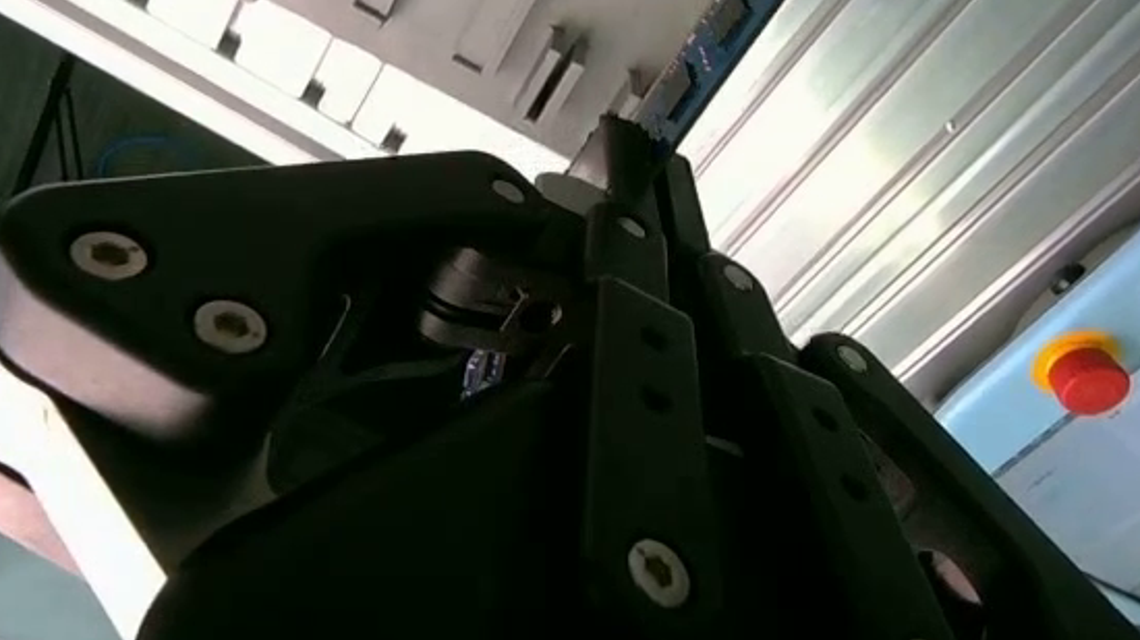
[request] Tell me how wide the red stop button is. Tell me briefly.
[reply] roughly 31mm
[request] Find the distance between the red stop button and the camera. Answer in a sentence.
[reply] The red stop button sits about 343mm away.
